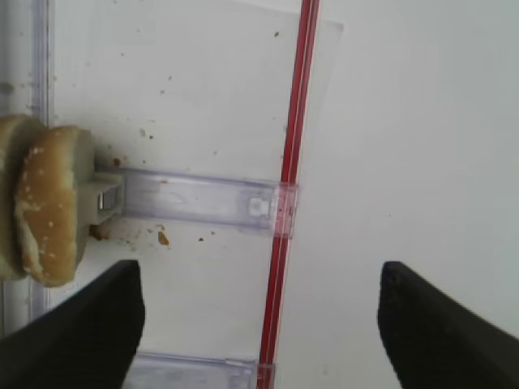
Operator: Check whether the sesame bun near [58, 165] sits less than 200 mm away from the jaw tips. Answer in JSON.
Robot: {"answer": true}
